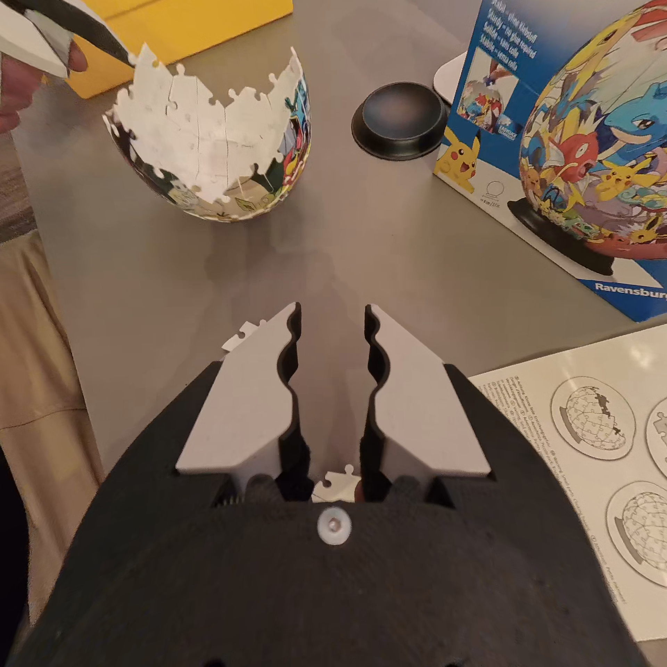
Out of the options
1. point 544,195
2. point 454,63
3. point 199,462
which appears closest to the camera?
point 199,462

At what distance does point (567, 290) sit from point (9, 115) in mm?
453

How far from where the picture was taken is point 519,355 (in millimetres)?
196

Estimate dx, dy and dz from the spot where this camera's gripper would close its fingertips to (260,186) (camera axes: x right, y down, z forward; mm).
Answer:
(-46, -77, 21)

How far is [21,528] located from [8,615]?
0.050 m

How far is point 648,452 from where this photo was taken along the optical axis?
0.171m

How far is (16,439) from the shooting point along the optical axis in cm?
21.8

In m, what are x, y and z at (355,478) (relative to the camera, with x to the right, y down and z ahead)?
(0.014, 0.093, 0.180)

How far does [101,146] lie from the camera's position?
0.296 metres

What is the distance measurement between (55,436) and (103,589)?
26.2cm

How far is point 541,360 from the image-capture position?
0.193 meters

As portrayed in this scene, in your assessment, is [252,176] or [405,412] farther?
[252,176]

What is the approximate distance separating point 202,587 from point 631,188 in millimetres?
237

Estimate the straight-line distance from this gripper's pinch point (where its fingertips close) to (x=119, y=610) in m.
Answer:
0.129

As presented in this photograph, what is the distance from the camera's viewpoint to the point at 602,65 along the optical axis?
0.418 ft

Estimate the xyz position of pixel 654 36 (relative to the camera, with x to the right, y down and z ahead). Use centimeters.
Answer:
(12.8, -11.9, 11.2)

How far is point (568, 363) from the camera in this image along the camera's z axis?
190mm

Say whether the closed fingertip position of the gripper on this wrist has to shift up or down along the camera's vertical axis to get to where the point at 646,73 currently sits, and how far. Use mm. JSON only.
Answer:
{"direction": "up", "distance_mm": 96}

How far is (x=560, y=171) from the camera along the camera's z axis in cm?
16.9

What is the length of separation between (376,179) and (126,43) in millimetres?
307

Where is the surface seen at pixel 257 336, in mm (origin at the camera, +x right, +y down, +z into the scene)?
(-29, 1, 106)

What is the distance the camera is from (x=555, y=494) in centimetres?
5.8

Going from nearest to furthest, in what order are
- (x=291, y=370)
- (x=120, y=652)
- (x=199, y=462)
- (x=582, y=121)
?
(x=120, y=652), (x=199, y=462), (x=291, y=370), (x=582, y=121)

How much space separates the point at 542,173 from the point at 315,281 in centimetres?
16.7

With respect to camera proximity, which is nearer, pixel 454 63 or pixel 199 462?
pixel 199 462

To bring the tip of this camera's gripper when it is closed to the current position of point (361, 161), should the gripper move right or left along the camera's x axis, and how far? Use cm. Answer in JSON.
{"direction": "right", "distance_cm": 2.6}

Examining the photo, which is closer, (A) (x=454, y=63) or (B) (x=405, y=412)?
(B) (x=405, y=412)
